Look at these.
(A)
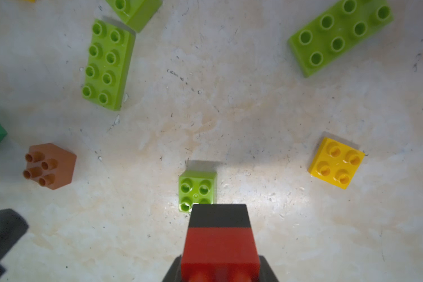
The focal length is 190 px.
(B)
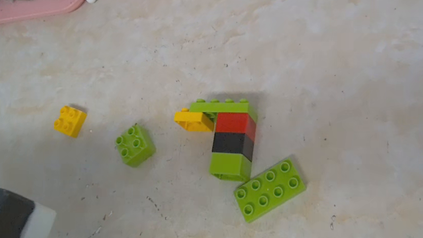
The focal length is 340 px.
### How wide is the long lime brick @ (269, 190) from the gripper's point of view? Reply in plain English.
1.3 inches wide.

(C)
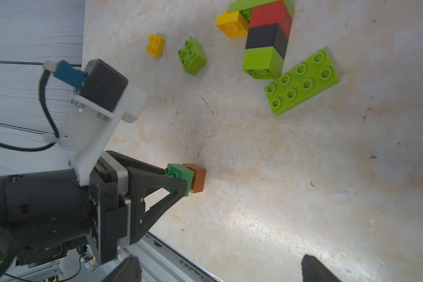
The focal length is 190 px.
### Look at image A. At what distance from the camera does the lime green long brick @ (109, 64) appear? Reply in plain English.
Roughly 6.3 inches from the viewpoint.

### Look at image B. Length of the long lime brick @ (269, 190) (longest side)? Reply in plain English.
Estimated 2.5 inches.

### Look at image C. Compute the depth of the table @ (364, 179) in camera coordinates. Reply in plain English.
It's about 6.2 inches away.

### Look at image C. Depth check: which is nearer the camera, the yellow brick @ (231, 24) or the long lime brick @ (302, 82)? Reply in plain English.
The long lime brick sits closer.

